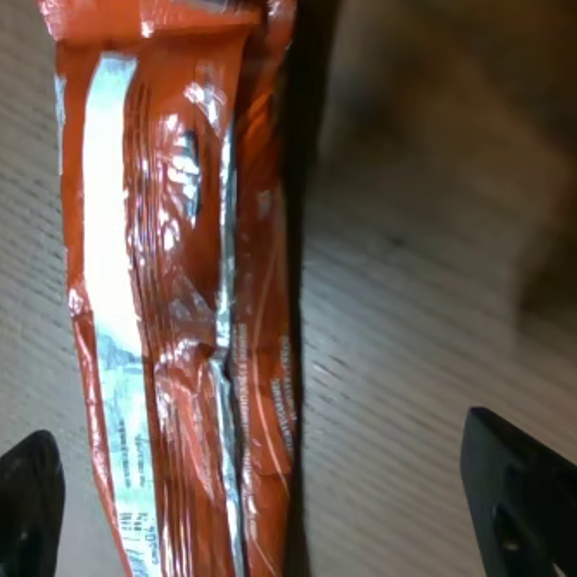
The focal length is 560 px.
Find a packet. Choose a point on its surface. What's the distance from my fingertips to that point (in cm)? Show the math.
Where the fingertips would meet: at (244, 469), depth ≈ 9.5 cm
Packet: at (171, 42), depth ≈ 9.4 cm
Forward = object depth - fingertip depth = 9.4 - 9.5 = -0.1 cm
Right of the fingertips ≈ -1.2 cm
Down from the fingertips ≈ -7.2 cm
Total distance = √(forward² + right² + down²) = √((-0.1)² + (-1.2)² + (-7.2)²) = 7.3 cm
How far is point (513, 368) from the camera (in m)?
0.12
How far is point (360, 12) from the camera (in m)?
0.10
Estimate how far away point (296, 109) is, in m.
0.11
